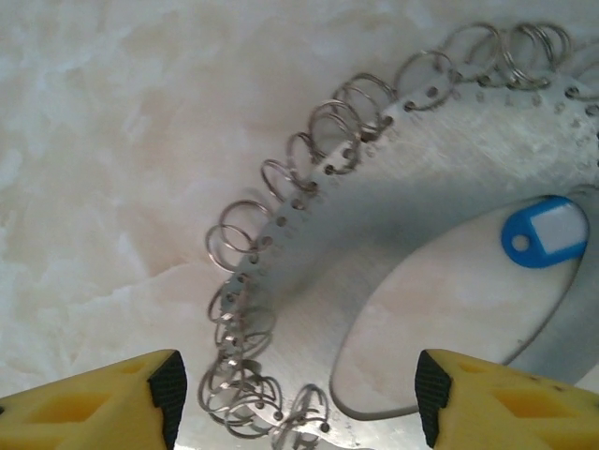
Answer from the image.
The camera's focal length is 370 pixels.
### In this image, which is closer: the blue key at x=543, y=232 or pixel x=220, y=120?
the blue key at x=543, y=232

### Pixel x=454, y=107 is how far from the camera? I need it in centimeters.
14.1 cm

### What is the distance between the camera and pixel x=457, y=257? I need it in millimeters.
140 mm

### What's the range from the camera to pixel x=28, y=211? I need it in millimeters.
191 mm

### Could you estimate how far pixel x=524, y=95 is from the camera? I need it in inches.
5.3 in

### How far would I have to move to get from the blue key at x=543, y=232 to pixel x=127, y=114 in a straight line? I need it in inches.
7.3 in

